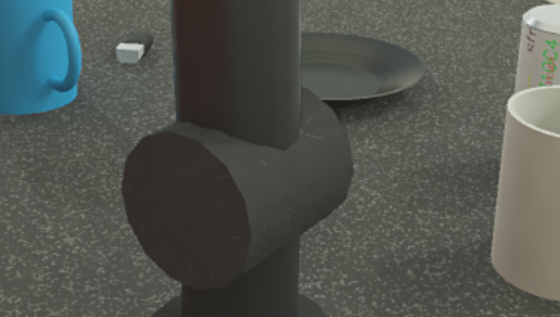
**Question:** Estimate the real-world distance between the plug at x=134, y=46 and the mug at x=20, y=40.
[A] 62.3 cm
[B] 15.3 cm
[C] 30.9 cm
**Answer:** [B] 15.3 cm

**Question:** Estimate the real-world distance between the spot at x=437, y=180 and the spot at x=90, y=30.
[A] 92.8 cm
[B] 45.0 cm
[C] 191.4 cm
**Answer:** [B] 45.0 cm

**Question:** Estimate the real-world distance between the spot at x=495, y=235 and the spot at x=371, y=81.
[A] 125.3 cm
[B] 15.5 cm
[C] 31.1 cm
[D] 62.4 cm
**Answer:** [C] 31.1 cm

